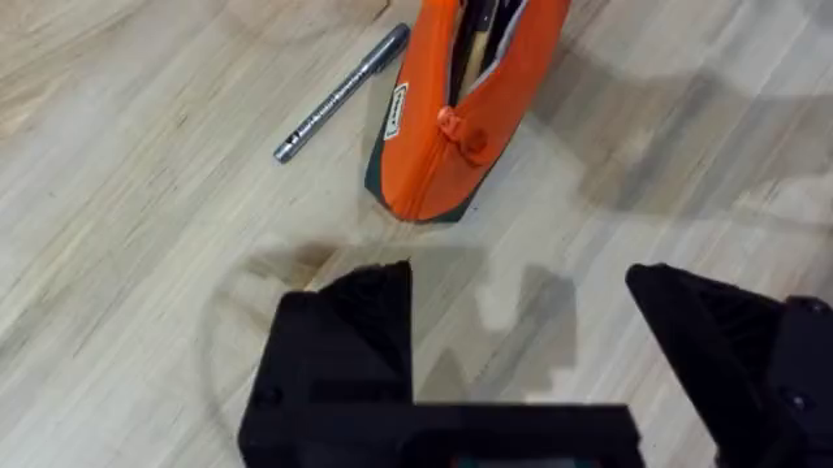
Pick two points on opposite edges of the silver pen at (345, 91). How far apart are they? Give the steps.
Physical size ≈ 14.4 cm
Edges: (277, 160), (409, 28)
Size in pixels = √((409 − 277)² + (160 − 28)²) = 187 px
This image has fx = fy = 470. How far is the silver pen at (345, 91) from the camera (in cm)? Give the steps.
Distance from the camera = focal length × physical size / size in pixels = 470 × 14.4 / 187 = 36.2 cm
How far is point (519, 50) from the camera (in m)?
0.281
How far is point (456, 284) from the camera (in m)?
0.351
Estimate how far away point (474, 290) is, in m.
0.352
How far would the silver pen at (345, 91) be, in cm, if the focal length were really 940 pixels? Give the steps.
Distance from the camera = focal length × physical size / size in pixels = 940 × 14.4 / 187 = 72.4 cm
